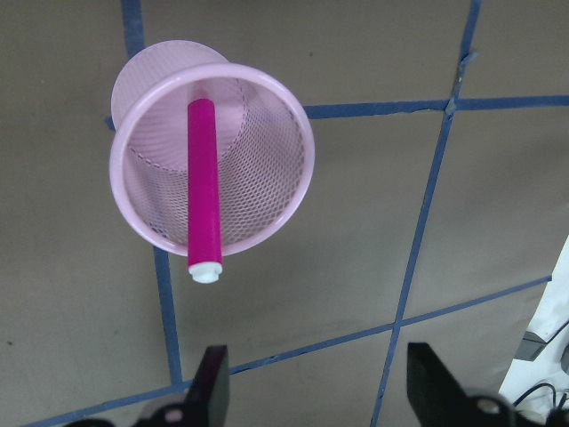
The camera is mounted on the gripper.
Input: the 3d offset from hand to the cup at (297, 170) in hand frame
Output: 0.3 inches to the left, 2.9 inches up, 2.1 inches forward
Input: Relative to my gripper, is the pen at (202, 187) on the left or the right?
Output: left
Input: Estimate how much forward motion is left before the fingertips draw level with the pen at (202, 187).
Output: roughly 1.7 inches
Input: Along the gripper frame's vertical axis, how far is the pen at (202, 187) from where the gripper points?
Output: 2.6 inches up
